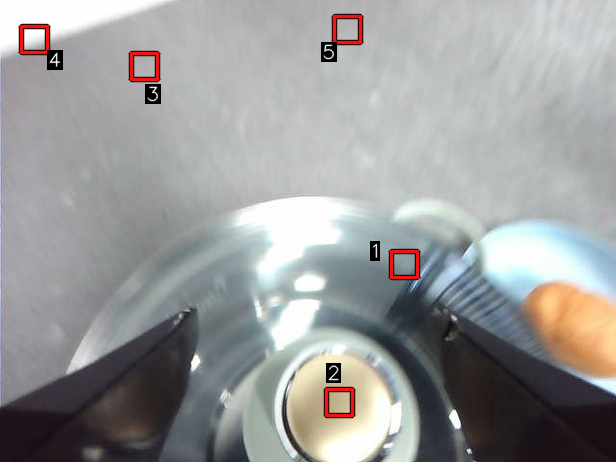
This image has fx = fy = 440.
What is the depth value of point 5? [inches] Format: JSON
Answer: {"result_in": 22.6}
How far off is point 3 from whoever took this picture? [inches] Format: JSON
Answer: {"result_in": 20.2}
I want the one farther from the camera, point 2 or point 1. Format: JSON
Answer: {"result": "point 1"}
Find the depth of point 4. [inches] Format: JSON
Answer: {"result_in": 20.8}
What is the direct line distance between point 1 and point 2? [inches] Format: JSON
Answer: {"result_in": 4.8}
